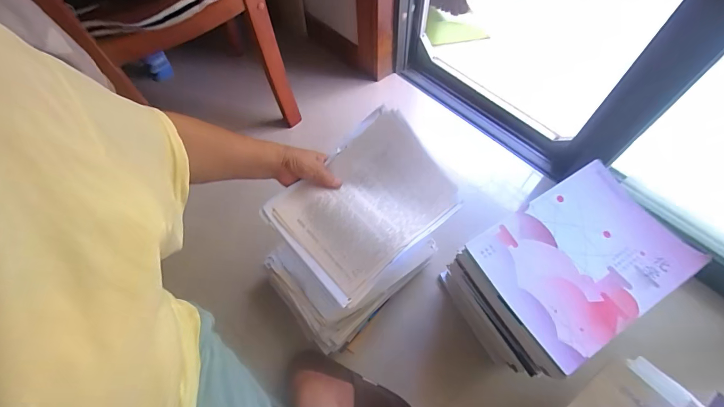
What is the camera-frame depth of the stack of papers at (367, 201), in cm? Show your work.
Opposite edges: (302, 261), (428, 153)
Real size across the view ≈ 28.2 cm
Size in pixels = sqrt((428 - 302)^2 + (261 - 153)^2) = 166 px
Focal length ≈ 350 px
Depth = focal length * real size / size in pixels = 350 * 28.2 / 166 = 59.5 cm
